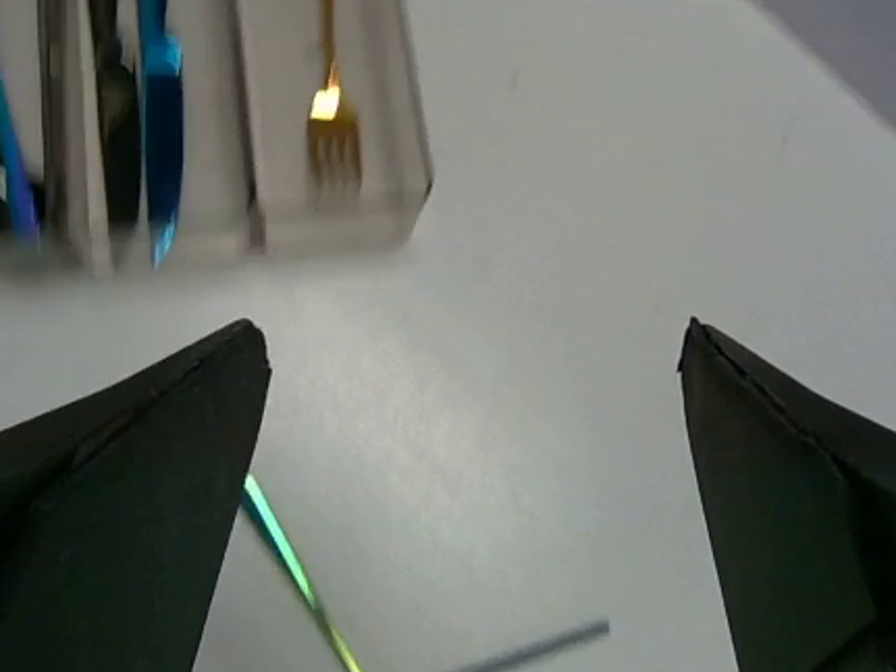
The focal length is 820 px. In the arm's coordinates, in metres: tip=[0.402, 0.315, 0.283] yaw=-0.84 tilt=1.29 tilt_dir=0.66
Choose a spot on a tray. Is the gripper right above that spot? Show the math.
Tray: at (341, 231)
Where the gripper would land: (358, 492)
Error right in the picture ≈ -0.018 m
Error up in the picture ≈ 0.131 m
Picture right, in the arm's axes = (cos(yaw), sin(yaw)) = (cos(-0.84), sin(-0.84)) = (0.667, -0.745)
Picture up, in the arm's axes = (-sin(yaw), cos(yaw)) = (0.745, 0.667)
Move = error right * picture right + error up * picture up = -0.018 * (0.667, -0.745) + 0.131 * (0.745, 0.667) = (0.086, 0.101) m
Goal = tip + move = (0.402, 0.315) + (0.086, 0.101) = (0.488, 0.416) m
Length of the move = sqrt(0.086^2 + 0.101^2) = 0.133 m
Lined up (within 0.02 m)? 0.133 >= 0.02, so no
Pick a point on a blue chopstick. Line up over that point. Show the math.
Blue chopstick: at (508, 664)
Where the gripper would land: (358, 492)
Error right in the picture ≈ 0.076 m
Error up in the picture ≈ -0.075 m
Picture right, in the arm's axes = (cos(yaw), sin(yaw)) = (cos(-0.84), sin(-0.84)) = (0.667, -0.745)
Picture up, in the arm's axes = (-sin(yaw), cos(yaw)) = (0.745, 0.667)
Move = error right * picture right + error up * picture up = 0.076 * (0.667, -0.745) + (-0.075) * (0.745, 0.667) = (-0.005, -0.107) m
Goal = tip + move = (0.402, 0.315) + (-0.005, -0.107) = (0.397, 0.208) m
Length of the move = sqrt((-0.005)^2 + (-0.107)^2) = 0.107 m
Lined up before moving (within 0.02 m)? 0.107 >= 0.02, so no
